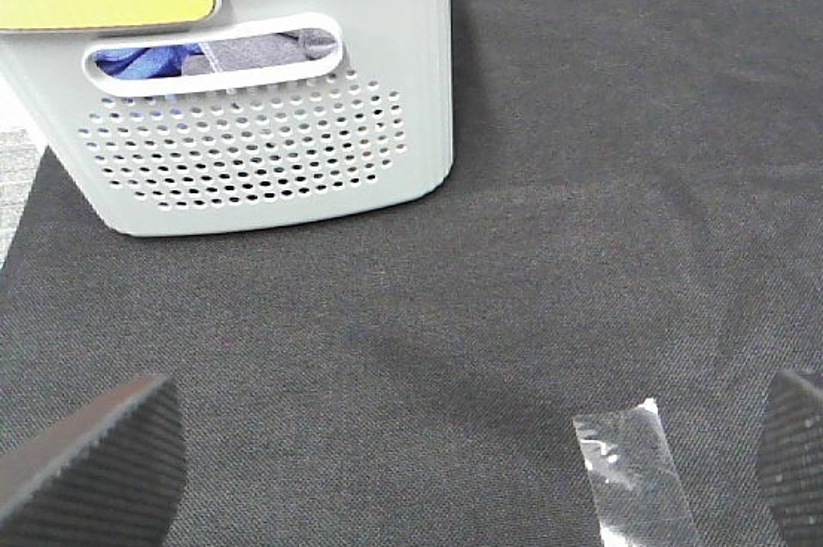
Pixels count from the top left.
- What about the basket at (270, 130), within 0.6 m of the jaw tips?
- yes
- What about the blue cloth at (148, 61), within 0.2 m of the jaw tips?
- no
